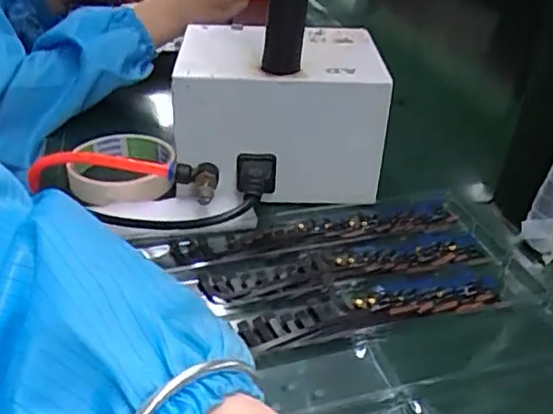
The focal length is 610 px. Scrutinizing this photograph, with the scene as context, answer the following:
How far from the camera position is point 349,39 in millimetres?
515

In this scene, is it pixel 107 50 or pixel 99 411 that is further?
pixel 107 50

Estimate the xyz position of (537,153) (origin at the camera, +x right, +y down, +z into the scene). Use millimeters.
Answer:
(189, -39, 447)

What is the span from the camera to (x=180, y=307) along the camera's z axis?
214 mm

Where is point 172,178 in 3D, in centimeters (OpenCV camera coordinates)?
(-7.7, -2.1, 45.2)

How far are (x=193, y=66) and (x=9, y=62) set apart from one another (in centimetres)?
22.1

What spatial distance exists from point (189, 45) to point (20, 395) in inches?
14.65

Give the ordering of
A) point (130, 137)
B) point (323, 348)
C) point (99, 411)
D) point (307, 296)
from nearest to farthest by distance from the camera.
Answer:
1. point (99, 411)
2. point (323, 348)
3. point (307, 296)
4. point (130, 137)

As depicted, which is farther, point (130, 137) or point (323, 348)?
point (130, 137)

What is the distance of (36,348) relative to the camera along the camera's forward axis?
0.597 ft

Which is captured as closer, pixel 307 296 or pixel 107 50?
pixel 307 296

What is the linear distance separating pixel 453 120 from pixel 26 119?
0.697m

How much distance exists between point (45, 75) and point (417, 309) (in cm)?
39.4

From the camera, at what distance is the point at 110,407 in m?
0.179

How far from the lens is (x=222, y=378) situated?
0.184 metres

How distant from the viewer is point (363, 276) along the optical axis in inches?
15.60

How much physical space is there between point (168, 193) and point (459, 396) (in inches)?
9.98

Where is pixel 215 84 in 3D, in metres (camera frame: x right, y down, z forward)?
(-0.042, -0.085, 0.422)

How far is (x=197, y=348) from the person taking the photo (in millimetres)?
194

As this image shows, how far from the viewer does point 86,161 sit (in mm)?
467

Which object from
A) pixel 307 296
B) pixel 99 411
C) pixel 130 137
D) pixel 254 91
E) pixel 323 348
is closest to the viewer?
pixel 99 411

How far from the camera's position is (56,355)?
181mm

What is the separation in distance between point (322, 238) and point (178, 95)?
0.143 m
